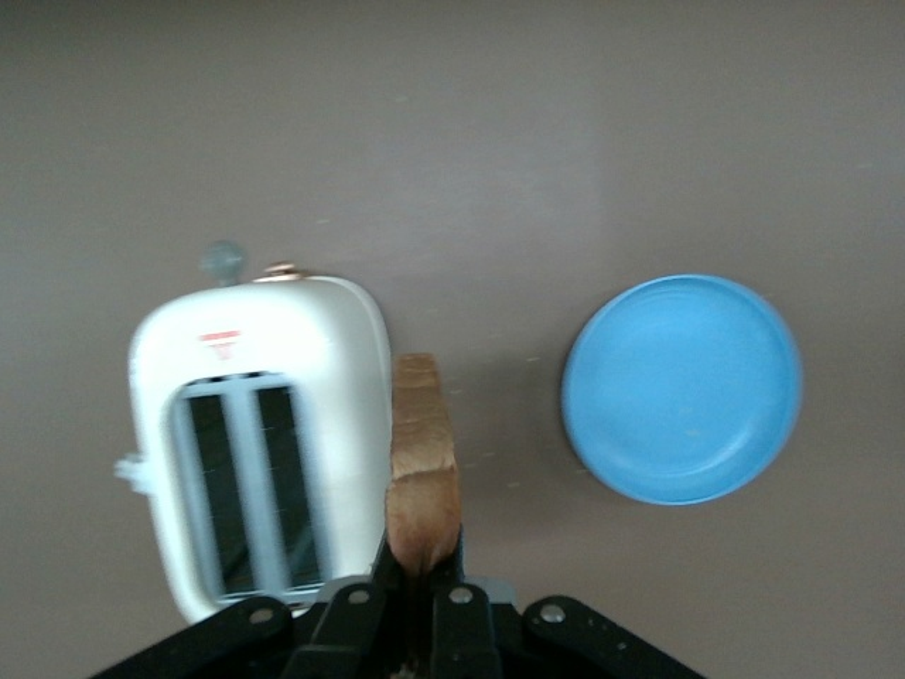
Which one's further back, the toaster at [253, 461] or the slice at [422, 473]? My answer is the toaster.
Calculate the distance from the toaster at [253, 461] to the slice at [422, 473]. Roughly 21.9 cm.
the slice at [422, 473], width Approximately 1.8 cm.
